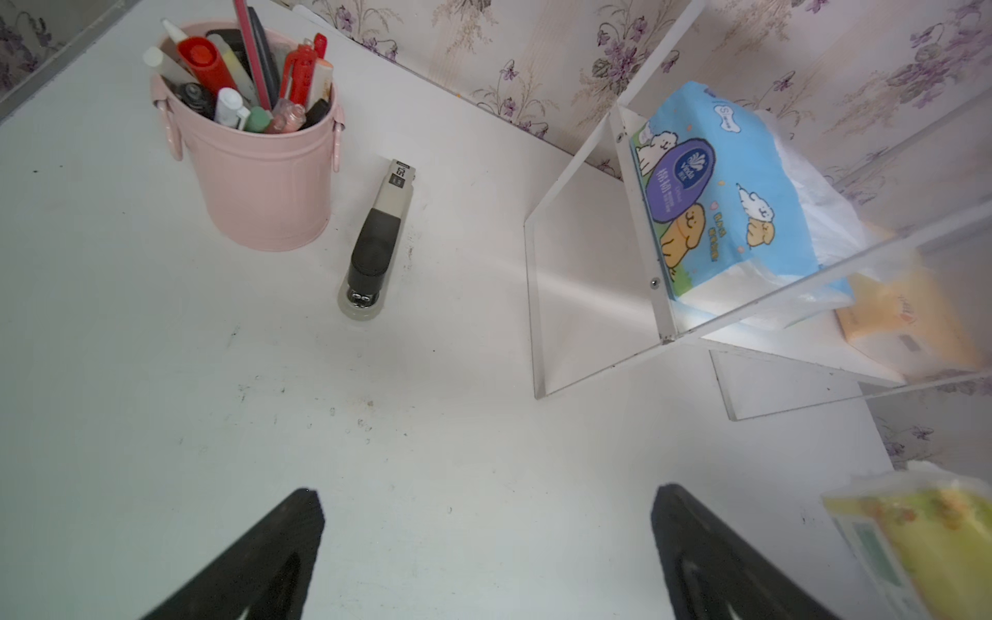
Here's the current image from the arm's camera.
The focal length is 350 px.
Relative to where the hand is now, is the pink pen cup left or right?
Left!
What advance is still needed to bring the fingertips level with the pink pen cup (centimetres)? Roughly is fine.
About 17 cm, forward only.
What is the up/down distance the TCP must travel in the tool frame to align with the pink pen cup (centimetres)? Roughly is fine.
6 cm up relative to the gripper axis.
